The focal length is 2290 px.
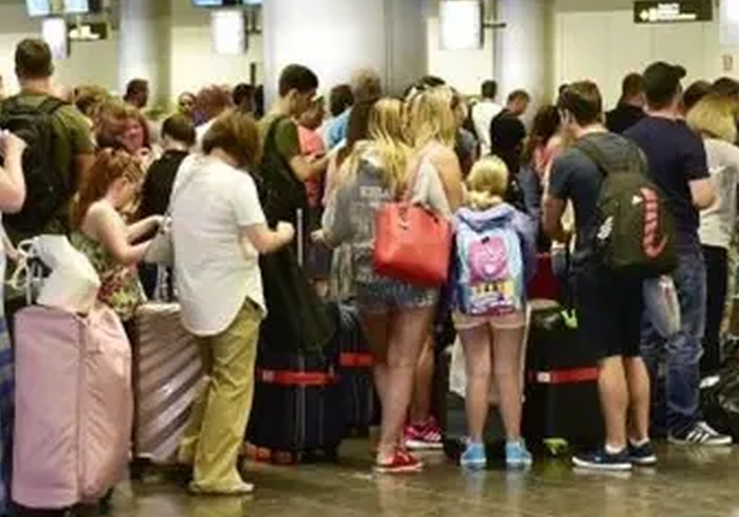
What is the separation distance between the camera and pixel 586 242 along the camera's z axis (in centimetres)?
1040

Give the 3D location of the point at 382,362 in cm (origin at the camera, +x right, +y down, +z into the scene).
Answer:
(6, 49, 1089)

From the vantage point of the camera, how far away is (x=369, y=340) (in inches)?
433

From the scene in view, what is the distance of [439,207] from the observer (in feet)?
34.2

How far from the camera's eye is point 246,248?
32.3 ft

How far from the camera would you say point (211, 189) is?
9.73 m

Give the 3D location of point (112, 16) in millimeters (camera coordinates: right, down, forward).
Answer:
(-4311, -4077, 38759)

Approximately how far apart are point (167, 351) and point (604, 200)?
7.03 ft

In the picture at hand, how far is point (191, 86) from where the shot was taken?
40480mm

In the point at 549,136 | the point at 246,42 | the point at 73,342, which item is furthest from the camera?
the point at 246,42

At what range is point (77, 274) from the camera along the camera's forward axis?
938 cm

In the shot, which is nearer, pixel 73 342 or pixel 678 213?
pixel 73 342

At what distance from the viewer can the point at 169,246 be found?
1031cm

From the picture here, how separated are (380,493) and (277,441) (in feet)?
3.28

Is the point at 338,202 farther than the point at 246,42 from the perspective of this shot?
No

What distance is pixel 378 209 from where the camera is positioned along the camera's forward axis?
10570 millimetres

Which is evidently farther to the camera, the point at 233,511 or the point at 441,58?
the point at 441,58

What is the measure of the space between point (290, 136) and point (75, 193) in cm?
162

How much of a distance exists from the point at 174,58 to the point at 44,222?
3110 centimetres

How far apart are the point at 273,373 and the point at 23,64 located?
6.46ft

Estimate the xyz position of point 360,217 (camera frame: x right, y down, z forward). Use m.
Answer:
(-0.04, -0.19, 10.68)

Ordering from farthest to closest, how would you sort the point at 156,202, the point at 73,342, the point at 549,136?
the point at 549,136
the point at 156,202
the point at 73,342

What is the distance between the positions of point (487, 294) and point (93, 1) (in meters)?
20.7
